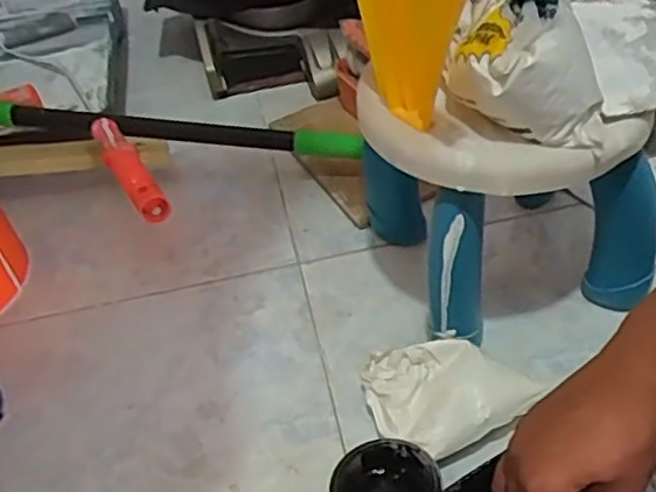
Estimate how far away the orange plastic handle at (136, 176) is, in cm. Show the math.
Endpoints: (98, 120), (161, 222)
True size ≈ 12.0 cm
Size in pixels = sqrt((161 - 98)^2 + (222 - 120)^2) = 120 px
Focal length ≈ 710 px
Distance from the camera = focal length * true size / size in pixels = 710 * 12.0 / 120 = 71.0 cm
